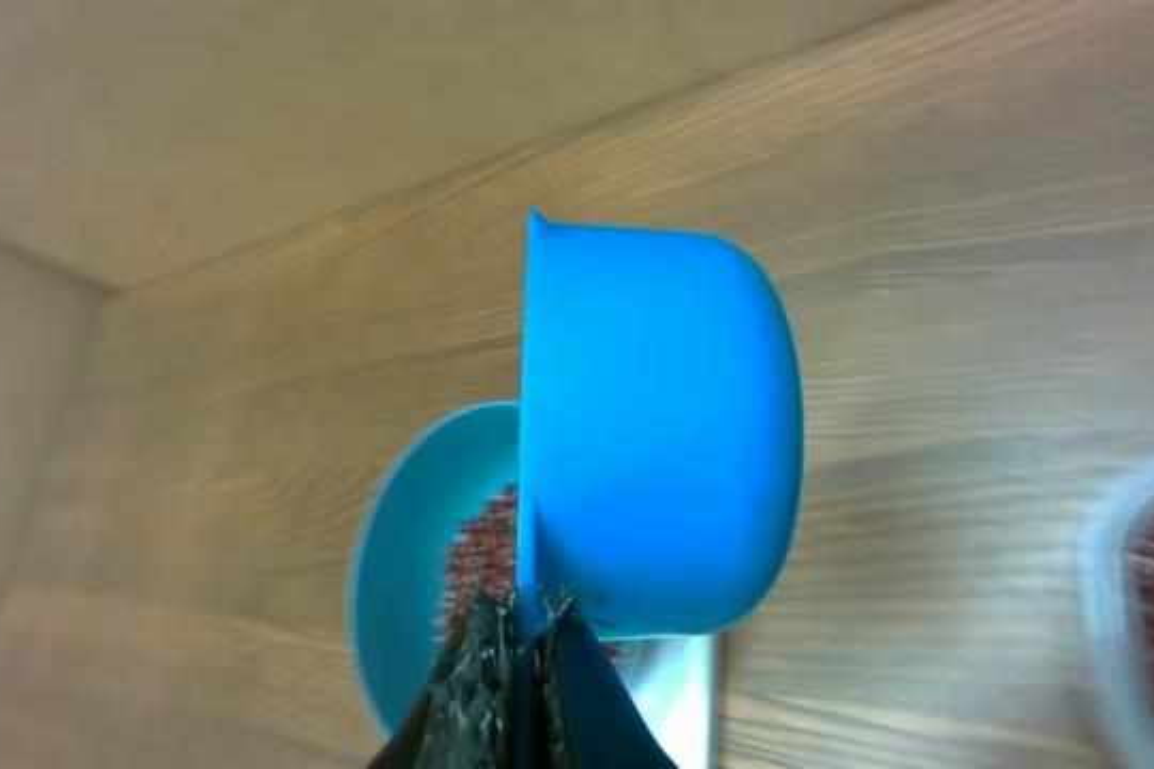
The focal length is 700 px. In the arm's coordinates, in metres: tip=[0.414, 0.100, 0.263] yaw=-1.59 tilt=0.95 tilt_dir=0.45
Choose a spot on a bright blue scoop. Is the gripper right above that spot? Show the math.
Bright blue scoop: at (659, 402)
Spot straight below the gripper: (628, 640)
Gap right in the picture: about 0.015 m
Gap up in the picture: about 0.033 m
Picture right, in the arm's axes = (cos(yaw), sin(yaw)) = (cos(-1.59), sin(-1.59)) = (-0.019, -1.000)
Picture up, in the arm's axes = (-sin(yaw), cos(yaw)) = (1.000, -0.019)
Move = gap right * picture right + gap up * picture up = 0.015 * (-0.019, -1.000) + 0.033 * (1.000, -0.019) = (0.033, -0.016) m
Target = tip + move = (0.414, 0.100) + (0.033, -0.016) = (0.447, 0.084) m
Length of the move = sqrt(0.033^2 + (-0.016)^2) = 0.037 m
Lined up (within 0.02 m)? 0.037 >= 0.02, so no
